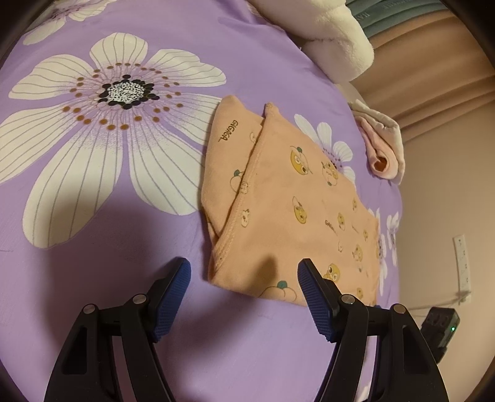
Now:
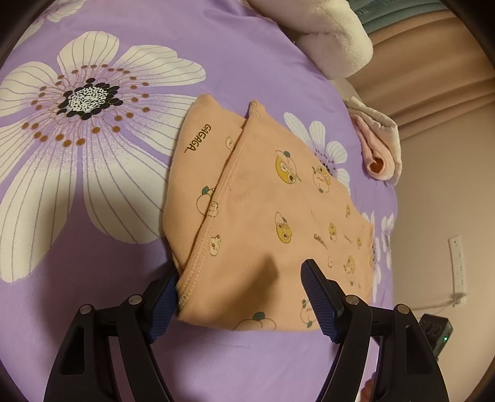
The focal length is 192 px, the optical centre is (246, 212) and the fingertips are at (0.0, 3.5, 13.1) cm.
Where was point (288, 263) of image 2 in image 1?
[305, 241]
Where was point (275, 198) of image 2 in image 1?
[292, 184]
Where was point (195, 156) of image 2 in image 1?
[227, 145]
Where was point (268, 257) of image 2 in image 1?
[288, 233]
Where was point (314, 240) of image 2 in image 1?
[325, 225]
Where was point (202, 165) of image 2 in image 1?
[233, 153]
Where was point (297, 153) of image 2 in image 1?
[307, 149]
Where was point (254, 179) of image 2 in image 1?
[275, 167]
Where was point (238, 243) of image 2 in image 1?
[264, 218]
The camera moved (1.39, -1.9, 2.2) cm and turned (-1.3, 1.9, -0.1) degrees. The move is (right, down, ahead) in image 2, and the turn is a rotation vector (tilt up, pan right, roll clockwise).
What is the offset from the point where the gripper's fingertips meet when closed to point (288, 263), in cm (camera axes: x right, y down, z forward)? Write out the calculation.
Match in image 1: (305, 241)
Lens distortion: small
Without the rotation = (305, 241) rotated by (1.3, -1.9, 0.1) degrees = (298, 236)
Shift in y = 236 − 263 = -27 px
Pixels from centre = 236 − 212 = 24 px
Depth = (focal length × move down − pixels from centre × move ahead) / shift = (192 × (-1.9) − 24 × 2.2) / (-27) = (-364.8 − 52.8) / (-27) = -417.6 / (-27) = 15.5 cm
Right of the camera ≈ 3.5 cm
Down from the camera ≈ 4.3 cm
From the fingertips = (right, down, depth) − fingertips = (3.5, 4.3, 15.5) − (0.0, 3.5, 13.1) = (3.5, 0.8, 2.4) cm
Is that point where the fingertips would close? no
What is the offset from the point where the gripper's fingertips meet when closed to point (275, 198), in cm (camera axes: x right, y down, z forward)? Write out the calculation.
Match in image 1: (292, 184)
Lens distortion: small
Without the rotation = (292, 184) rotated by (1.3, -1.9, 0.1) degrees = (286, 180)
Shift in y = 180 − 198 = -18 px
Pixels from centre = 180 − 212 = -32 px
Depth = (focal length × move down − pixels from centre × move ahead) / shift = (192 × (-1.9) − (-32) × 2.2) / (-18) = (-364.8 − (-70.4)) / (-18) = -294.4 / (-18) = 16.4 cm
Right of the camera = (x − centre x) × depth / focal length = (275 − 246) × 16.4 / 192 = 2.5 cm
Down from the camera = (y − centre y) × depth / focal length = (198 − 212) × 16.4 / 192 = -1.2 cm
From the fingertips = (right, down, depth) − fingertips = (2.5, -1.2, 16.4) − (0.0, 3.5, 13.1) = (2.5, -4.7, 3.3) cm
Is that point where the fingertips would close? no
